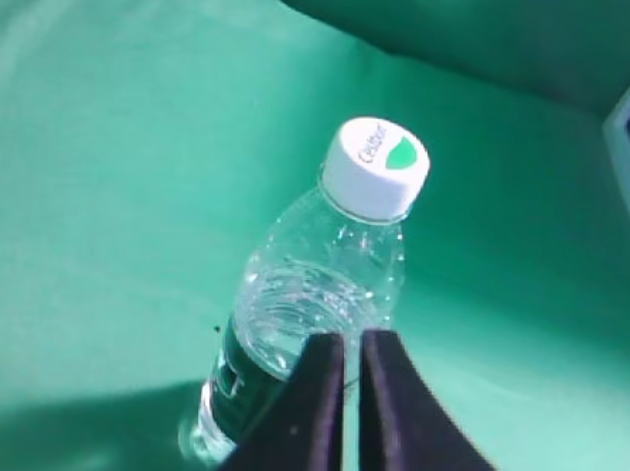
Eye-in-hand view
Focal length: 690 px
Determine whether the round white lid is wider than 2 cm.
Yes.
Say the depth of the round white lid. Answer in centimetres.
21.6 cm.
